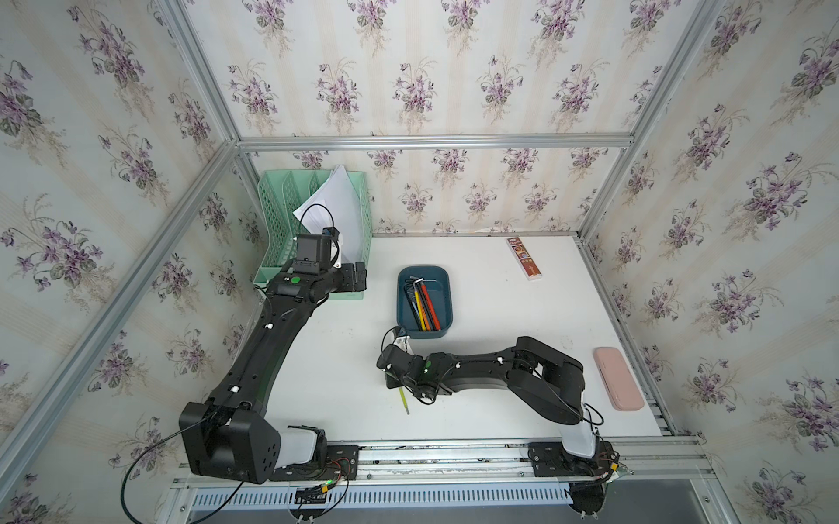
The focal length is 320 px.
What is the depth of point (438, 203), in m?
1.180
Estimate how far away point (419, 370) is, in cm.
69.9
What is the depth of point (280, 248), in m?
1.154
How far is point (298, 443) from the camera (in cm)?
58.8
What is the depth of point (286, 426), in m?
0.662
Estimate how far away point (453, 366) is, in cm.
61.7
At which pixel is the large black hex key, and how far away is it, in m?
(409, 290), 1.064 m
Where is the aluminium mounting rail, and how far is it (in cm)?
(383, 461), 75.9 cm
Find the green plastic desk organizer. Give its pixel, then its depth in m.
(282, 193), 0.999 m
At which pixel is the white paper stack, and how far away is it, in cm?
(336, 203), 94.9 cm
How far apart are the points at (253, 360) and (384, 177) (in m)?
0.787
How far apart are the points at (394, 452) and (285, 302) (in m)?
0.492
